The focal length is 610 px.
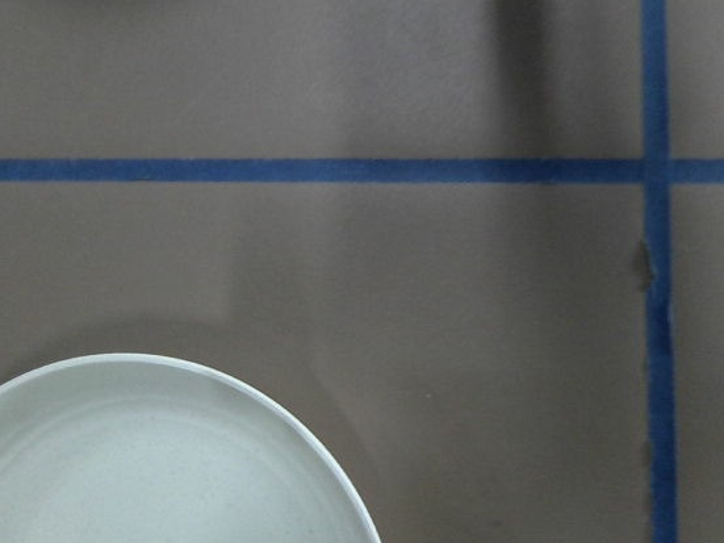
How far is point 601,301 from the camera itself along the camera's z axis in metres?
0.238

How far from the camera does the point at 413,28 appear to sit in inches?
10.04

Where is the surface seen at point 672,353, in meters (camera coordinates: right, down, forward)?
(0.121, 0.032, 0.234)

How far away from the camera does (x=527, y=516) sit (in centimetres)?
23.6

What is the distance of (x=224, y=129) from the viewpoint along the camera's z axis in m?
0.261

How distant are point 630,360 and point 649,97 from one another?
0.106 metres

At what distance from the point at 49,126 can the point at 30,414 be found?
0.123 m

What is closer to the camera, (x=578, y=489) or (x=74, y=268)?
(x=578, y=489)

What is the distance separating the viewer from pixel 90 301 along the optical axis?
0.861 ft

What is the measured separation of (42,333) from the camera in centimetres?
26.4

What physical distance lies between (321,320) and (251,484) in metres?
0.071

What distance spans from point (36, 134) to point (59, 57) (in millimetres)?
36

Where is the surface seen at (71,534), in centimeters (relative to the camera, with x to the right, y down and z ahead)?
(-12.0, 10.9, 25.5)

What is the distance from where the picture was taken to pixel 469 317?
0.244m

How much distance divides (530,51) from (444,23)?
3.8cm

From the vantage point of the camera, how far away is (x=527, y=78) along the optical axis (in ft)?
0.814

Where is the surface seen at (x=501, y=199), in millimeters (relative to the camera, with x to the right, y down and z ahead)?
(57, -29, 246)

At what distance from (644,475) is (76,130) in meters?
0.275

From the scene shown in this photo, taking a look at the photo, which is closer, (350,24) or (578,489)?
(578,489)

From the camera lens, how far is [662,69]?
0.242m
